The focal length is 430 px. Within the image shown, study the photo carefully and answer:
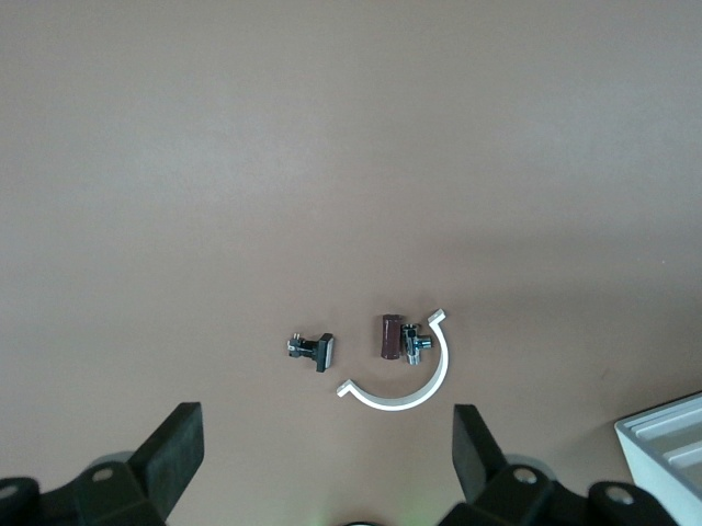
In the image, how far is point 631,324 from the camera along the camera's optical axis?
62.4cm

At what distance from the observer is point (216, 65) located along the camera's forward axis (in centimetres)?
57.7

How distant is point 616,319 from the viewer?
623 millimetres

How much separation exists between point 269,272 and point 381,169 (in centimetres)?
21.9

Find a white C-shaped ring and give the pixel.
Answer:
[411, 384]

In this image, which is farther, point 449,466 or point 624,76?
point 449,466

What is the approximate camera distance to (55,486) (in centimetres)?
69.5

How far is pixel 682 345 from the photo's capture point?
62.8 cm

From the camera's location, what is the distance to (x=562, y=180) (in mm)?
591

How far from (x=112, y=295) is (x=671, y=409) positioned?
0.853 metres

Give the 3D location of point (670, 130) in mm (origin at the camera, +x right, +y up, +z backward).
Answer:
(432, 187, -576)

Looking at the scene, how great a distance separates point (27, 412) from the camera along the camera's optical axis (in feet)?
2.210

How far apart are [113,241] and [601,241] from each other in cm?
70.9

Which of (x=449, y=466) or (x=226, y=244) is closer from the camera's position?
(x=226, y=244)

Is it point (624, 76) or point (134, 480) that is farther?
point (624, 76)

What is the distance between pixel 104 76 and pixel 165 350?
1.318 feet

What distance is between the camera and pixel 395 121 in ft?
1.913

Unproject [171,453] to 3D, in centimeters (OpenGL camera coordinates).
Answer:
(-5.4, -5.5, -12.6)
